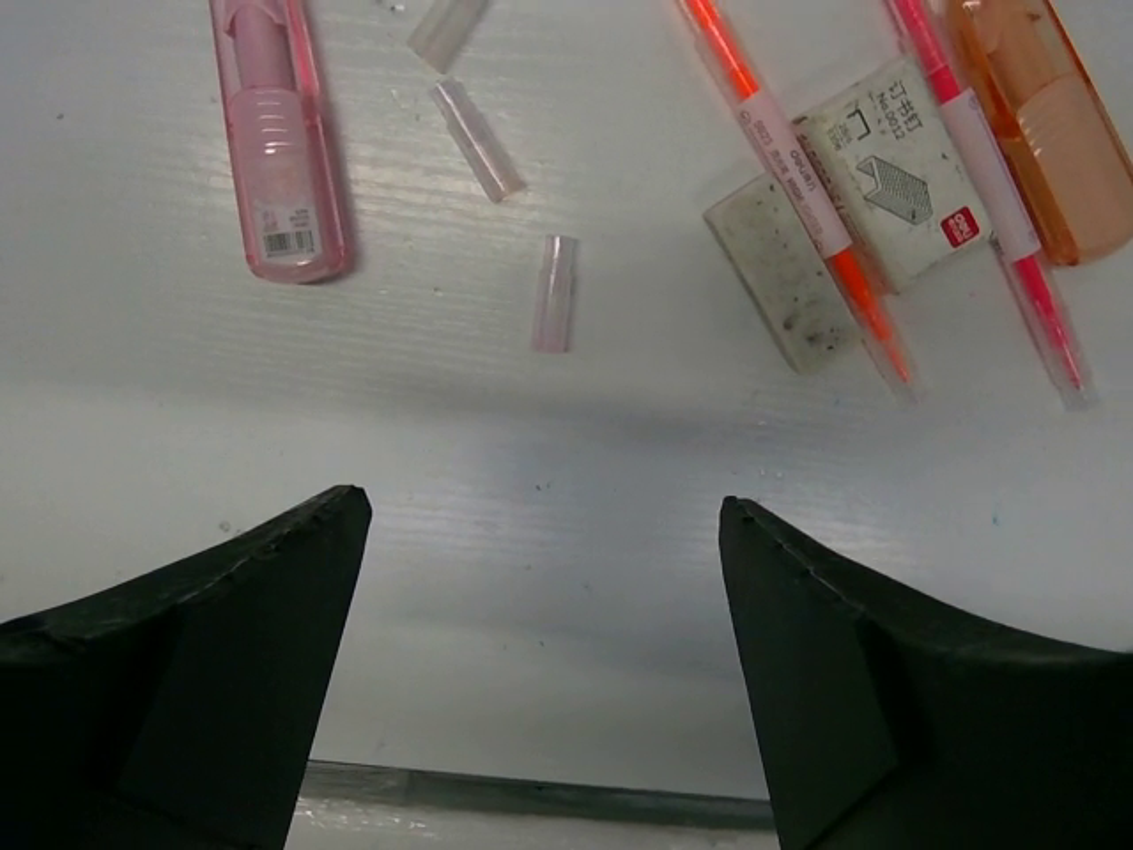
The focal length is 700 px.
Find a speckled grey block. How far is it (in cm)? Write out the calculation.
Location: (756, 225)
Endpoints: (737, 192), (833, 358)
Apparent size = sqrt((833 - 737)^2 + (358 - 192)^2) = 192 px
Actual size ≈ 5.3 cm
Distance from the camera = focal length * actual size / apparent size = 700 * 5.3 / 192 = 19.3 cm
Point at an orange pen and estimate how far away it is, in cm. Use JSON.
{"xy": [765, 123], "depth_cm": 18.4}
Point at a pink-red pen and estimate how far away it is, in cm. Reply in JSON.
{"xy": [1017, 239], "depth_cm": 19.1}
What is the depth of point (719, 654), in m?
0.229
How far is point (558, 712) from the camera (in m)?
0.235
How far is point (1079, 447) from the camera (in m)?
0.212
